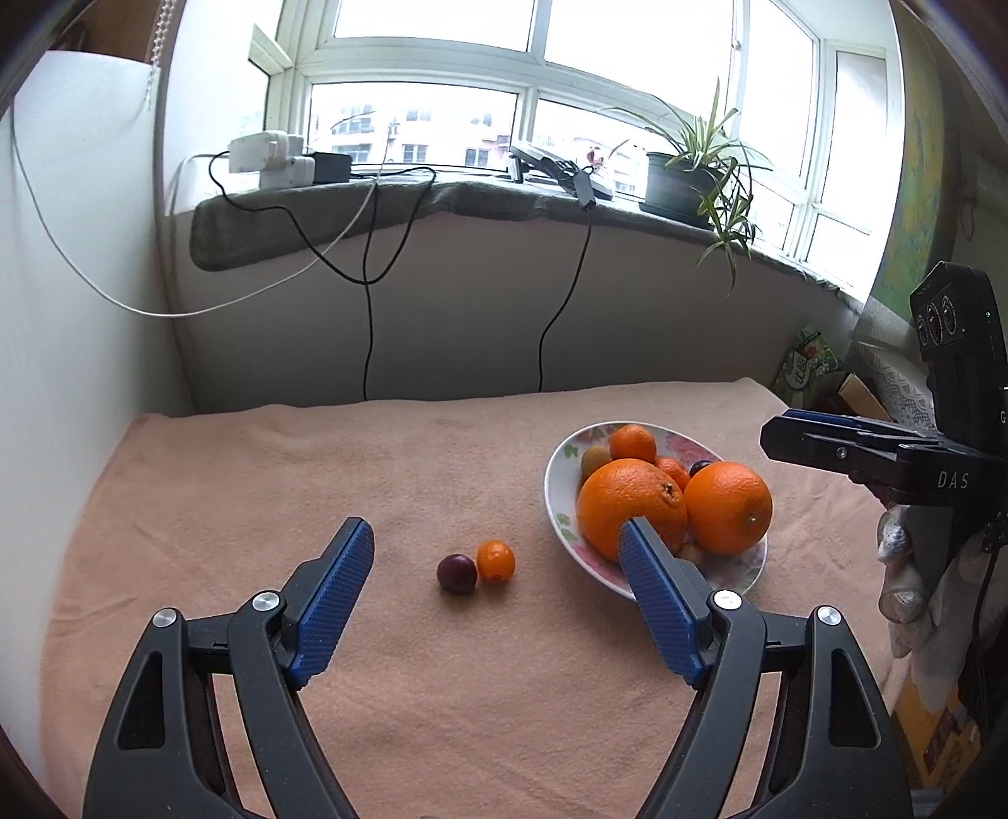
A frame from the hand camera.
Give your best guess for how wide the dark plum is.
2.3 cm

Which one is deeper in the image, the windowsill or the dark plum?
the windowsill

The small kumquat is how far from the camera?
21.5 cm

